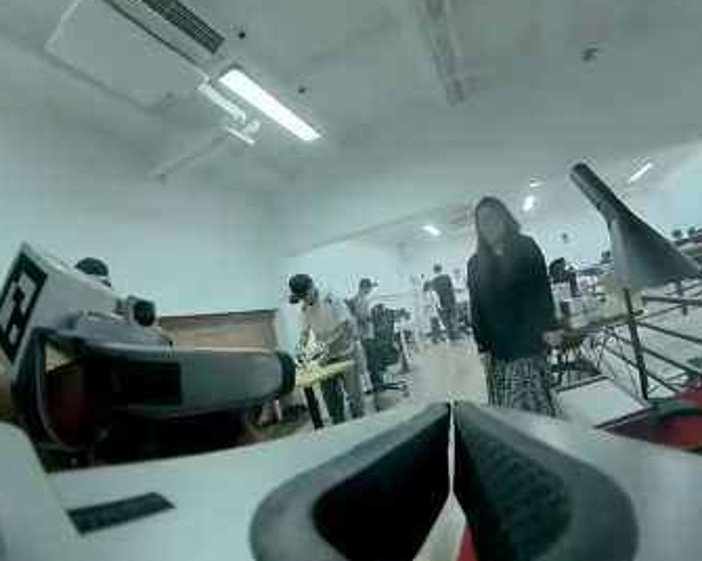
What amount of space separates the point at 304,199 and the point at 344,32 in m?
2.441

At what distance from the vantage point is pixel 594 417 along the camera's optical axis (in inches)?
15.01

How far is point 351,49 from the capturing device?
104.02 inches

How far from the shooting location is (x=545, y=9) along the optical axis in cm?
207.9

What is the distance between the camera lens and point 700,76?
1.892 metres

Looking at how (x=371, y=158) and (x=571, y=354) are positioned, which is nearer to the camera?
(x=571, y=354)

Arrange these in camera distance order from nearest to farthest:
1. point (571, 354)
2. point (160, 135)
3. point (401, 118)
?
point (571, 354)
point (160, 135)
point (401, 118)

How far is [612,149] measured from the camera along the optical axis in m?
2.713

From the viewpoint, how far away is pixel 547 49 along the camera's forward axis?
2.626m

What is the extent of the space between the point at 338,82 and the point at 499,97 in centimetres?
197.4

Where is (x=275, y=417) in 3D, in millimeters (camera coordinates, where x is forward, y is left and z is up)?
(4198, 1043, -1797)

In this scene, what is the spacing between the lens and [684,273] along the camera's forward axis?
29.8 cm

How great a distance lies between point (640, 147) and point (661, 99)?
756mm

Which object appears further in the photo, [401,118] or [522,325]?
[401,118]

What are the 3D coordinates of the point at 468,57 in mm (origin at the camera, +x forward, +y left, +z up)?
(2861, -1181, 2514)

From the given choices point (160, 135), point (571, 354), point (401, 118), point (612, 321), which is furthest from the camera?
point (401, 118)

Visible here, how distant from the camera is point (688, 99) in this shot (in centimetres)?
208.3

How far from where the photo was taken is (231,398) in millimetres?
143

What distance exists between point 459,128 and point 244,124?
2.491 meters

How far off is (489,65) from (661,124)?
7.727 ft

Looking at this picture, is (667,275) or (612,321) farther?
(612,321)

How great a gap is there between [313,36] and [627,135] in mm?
3721

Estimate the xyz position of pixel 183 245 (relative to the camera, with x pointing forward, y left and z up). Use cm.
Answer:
(350.8, 186.6, 35.0)
